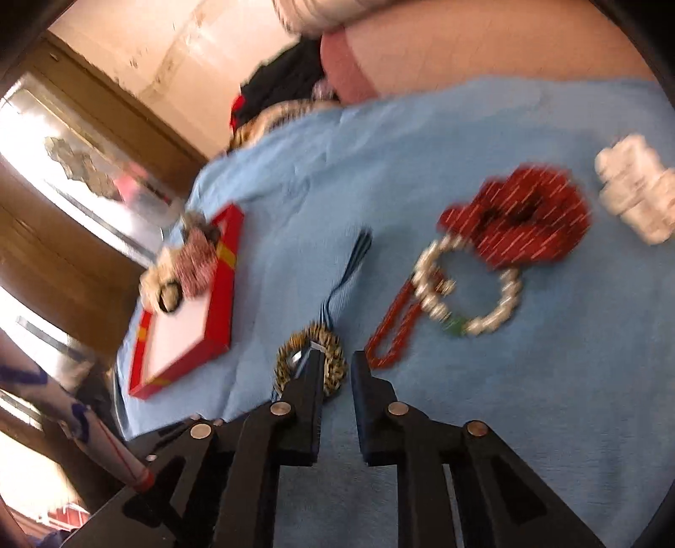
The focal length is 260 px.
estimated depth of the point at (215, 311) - 246mm
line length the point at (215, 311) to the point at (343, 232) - 150mm
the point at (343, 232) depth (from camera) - 228mm
